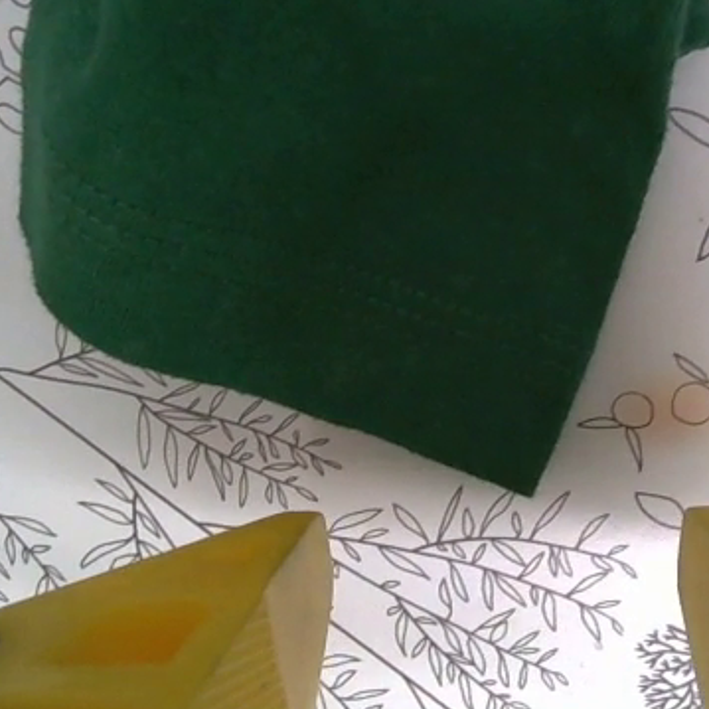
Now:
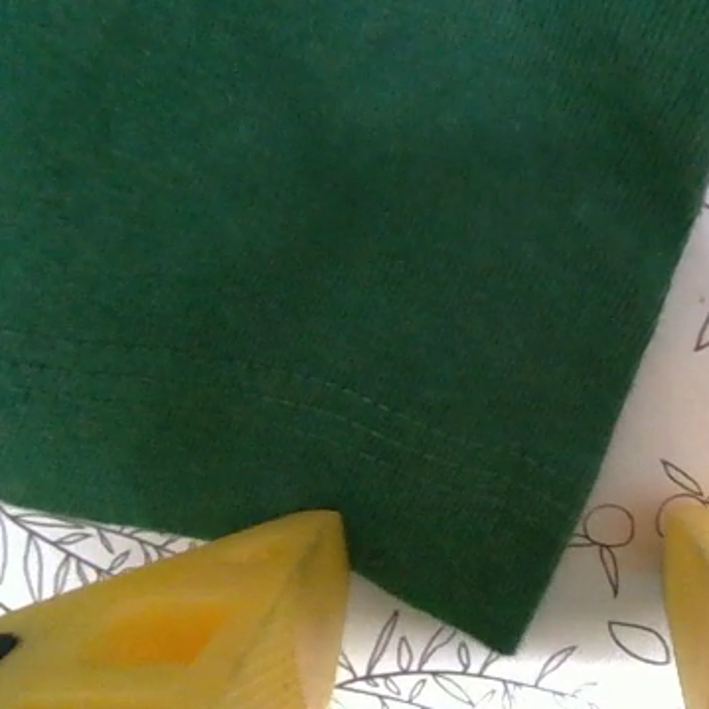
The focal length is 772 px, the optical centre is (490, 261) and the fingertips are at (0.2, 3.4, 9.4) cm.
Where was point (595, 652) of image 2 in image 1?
[625, 519]
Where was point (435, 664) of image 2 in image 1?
[493, 531]
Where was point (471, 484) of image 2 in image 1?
[493, 356]
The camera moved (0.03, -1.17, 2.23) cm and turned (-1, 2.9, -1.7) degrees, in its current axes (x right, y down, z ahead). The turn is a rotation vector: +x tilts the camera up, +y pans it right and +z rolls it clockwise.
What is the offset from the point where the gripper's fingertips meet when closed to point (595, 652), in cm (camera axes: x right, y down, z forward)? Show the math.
In image 1: (625, 519)
Lens distortion: small
With the camera's turn undone = (625, 519) rotated by (1, -2.9, 1.7) degrees = (577, 506)
Disparity in y = 506 − 652 = -146 px
Pixels from centre = 506 − 261 = 245 px
Depth = (focal length × move down − pixels from centre × move ahead) ÷ disparity = (772 × (-1.17) − 245 × 2.23) ÷ (-146) = (-903.24 − 546.35) ÷ (-146) = -1449.59 ÷ (-146) = 9.9 cm
Right of the camera = (x − centre x) × depth ÷ focal length = (595 − 490) × 9.9 ÷ 772 = 1.3 cm
Down from the camera = (y − centre y) × depth ÷ focal length = (652 − 261) × 9.9 ÷ 772 = 5.0 cm
From the fingertips = (right, down, depth) − fingertips = (1.3, 5.0, 9.9) − (0.2, 3.4, 9.4) = (1.1, 1.6, 0.5) cm
Between the fingers? maybe
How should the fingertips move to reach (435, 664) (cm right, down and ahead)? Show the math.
In image 1: (493, 531)
Lens distortion: small
With the camera's turn undone = (493, 531) rotated by (1, -2.9, 1.7) degrees = (446, 516)
Disparity in y = 516 − 664 = -148 px
Pixels from centre = 516 − 261 = 255 px
Depth = (focal length × move down − pixels from centre × move ahead) ÷ disparity = (772 × (-1.17) − 255 × 2.23) ÷ (-148) = (-903.24 − 568.65) ÷ (-148) = -1471.89 ÷ (-148) = 9.9 cm
Right of the camera = (x − centre x) × depth ÷ focal length = (435 − 490) × 9.9 ÷ 772 = -0.7 cm
Down from the camera = (y − centre y) × depth ÷ focal length = (664 − 261) × 9.9 ÷ 772 = 5.2 cm
From the fingertips = (right, down, depth) − fingertips = (-0.7, 5.2, 9.9) − (0.2, 3.4, 9.4) = (-0.9, 1.8, 0.5) cm
Between the fingers? no
